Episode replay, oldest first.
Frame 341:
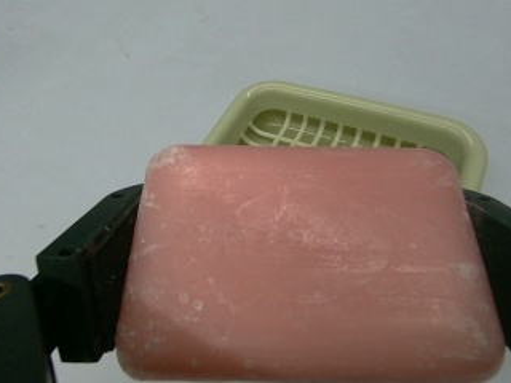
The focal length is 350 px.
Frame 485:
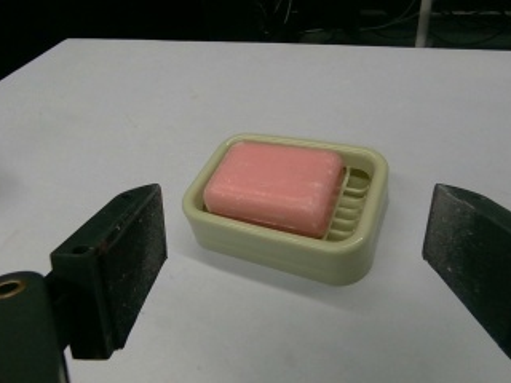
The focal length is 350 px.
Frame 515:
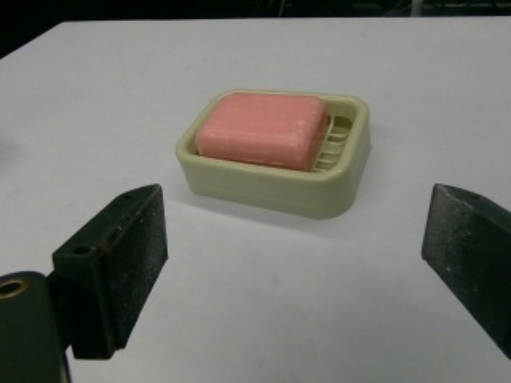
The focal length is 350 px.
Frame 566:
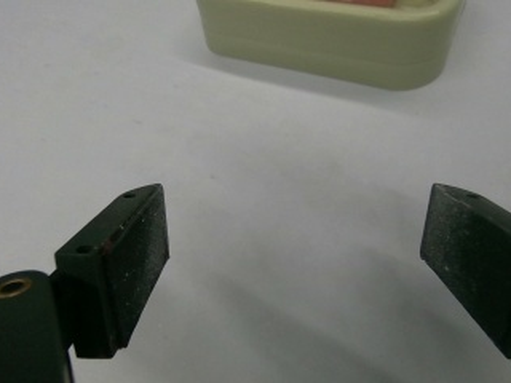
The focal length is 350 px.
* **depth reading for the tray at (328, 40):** 15 centimetres
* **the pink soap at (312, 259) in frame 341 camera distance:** 7 centimetres
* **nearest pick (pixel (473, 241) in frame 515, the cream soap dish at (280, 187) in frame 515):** pixel (473, 241) in frame 515
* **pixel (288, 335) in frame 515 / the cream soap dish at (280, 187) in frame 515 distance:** 8 centimetres
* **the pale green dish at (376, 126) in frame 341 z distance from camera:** 17 centimetres
